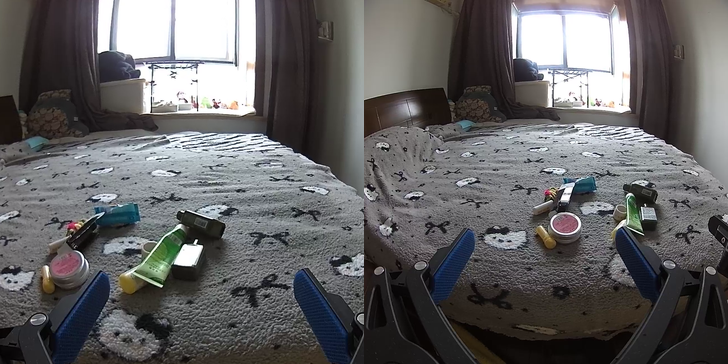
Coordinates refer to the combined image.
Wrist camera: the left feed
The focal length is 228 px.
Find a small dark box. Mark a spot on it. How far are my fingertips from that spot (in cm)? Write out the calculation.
Where the fingertips would meet: pixel (201, 272), depth ≈ 12.9 cm
Small dark box: pixel (188, 261), depth ≈ 33.9 cm
Ahead = object depth − fingertip depth = 33.9 − 12.9 = 21.0 cm
Right of the fingertips ≈ -1.8 cm
Down from the fingertips ≈ 4.1 cm
Total distance = √(ahead² + right² + down²) = √(21.0² + (-1.8)² + 4.1²) = 21.5 cm
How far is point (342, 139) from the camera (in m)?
1.439
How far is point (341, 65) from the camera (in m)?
1.255
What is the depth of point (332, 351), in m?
0.066
